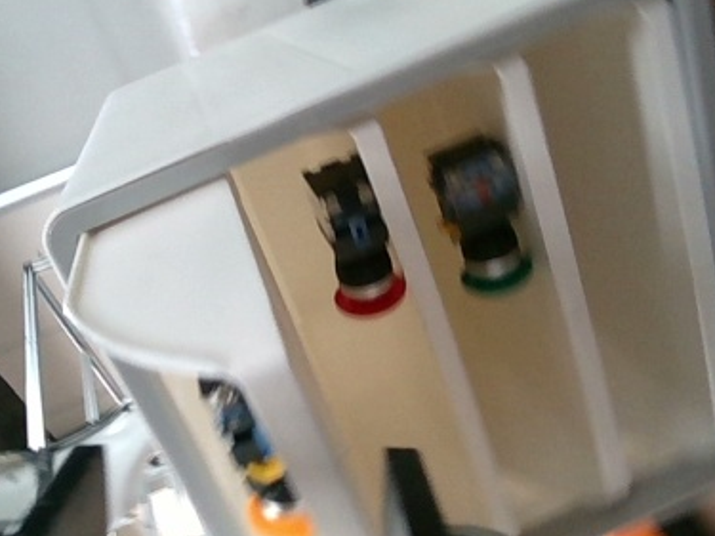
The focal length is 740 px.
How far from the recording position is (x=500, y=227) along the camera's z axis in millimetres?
385

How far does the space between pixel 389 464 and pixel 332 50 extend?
270 millimetres

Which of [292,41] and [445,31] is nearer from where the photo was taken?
[445,31]

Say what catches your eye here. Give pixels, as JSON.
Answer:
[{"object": "button", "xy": [277, 496]}]

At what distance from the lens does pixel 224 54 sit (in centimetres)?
54.1

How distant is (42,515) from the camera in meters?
0.125

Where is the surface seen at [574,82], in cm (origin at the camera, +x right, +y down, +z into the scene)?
(10.1, -8.7, 35.3)

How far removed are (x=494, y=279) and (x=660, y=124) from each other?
0.354 feet

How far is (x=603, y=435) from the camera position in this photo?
394mm

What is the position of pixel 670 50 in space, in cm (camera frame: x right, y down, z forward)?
(13.3, -9.4, 32.4)

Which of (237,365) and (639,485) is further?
(639,485)

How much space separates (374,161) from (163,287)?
4.04 inches

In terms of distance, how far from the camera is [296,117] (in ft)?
0.943

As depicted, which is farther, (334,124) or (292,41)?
(292,41)

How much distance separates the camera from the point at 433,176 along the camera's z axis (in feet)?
1.226

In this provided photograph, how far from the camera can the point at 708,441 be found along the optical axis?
429mm

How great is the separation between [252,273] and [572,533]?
0.257m

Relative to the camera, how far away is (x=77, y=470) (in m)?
0.142
